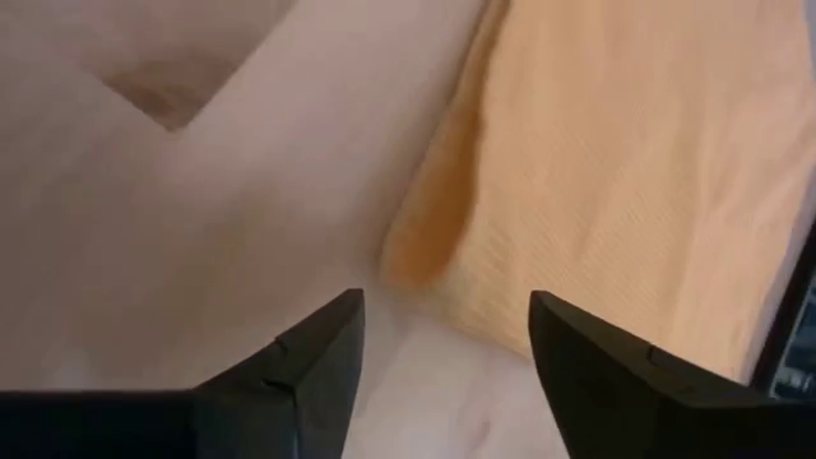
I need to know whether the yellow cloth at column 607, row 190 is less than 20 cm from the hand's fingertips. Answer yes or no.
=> Yes
